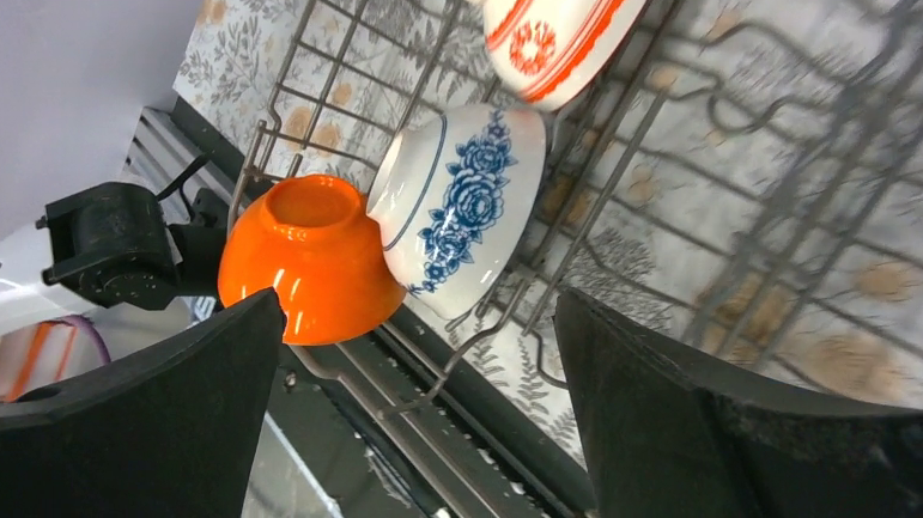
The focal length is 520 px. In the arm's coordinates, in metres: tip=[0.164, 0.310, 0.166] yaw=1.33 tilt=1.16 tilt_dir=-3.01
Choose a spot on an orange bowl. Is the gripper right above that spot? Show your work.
Orange bowl: at (304, 249)
Where the gripper would land: (615, 305)
Error right in the image ~ -0.124 m
Error up in the image ~ 0.030 m
Image right, in the arm's axes = (cos(yaw), sin(yaw)) = (cos(1.33), sin(1.33)) = (0.238, 0.971)
Image up, in the arm's axes = (-sin(yaw), cos(yaw)) = (-0.971, 0.238)
Move = error right * image right + error up * image up = -0.124 * (0.238, 0.971) + 0.030 * (-0.971, 0.238) = (-0.059, -0.113) m
Target = tip + move = (0.164, 0.310) + (-0.059, -0.113) = (0.105, 0.197) m
Length of the move = sqrt((-0.059)**2 + (-0.113)**2) = 0.127 m
Lined up (within 0.02 m)? 0.127 >= 0.02, so no
